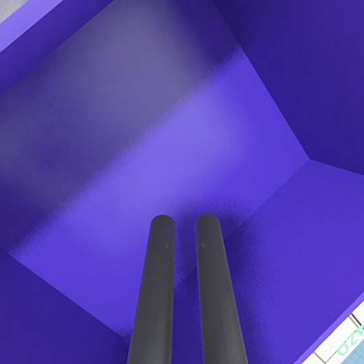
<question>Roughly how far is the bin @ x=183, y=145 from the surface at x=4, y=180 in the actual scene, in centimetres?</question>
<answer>8.6 centimetres</answer>
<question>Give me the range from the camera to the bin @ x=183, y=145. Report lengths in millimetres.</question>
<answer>176 millimetres</answer>
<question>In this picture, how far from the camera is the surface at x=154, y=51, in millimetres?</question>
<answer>159 millimetres</answer>
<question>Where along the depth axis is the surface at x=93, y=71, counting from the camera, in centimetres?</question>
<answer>15.3 centimetres</answer>
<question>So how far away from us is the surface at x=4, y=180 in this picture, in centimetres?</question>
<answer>15.3 centimetres</answer>
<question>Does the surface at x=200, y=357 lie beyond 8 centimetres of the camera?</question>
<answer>yep</answer>
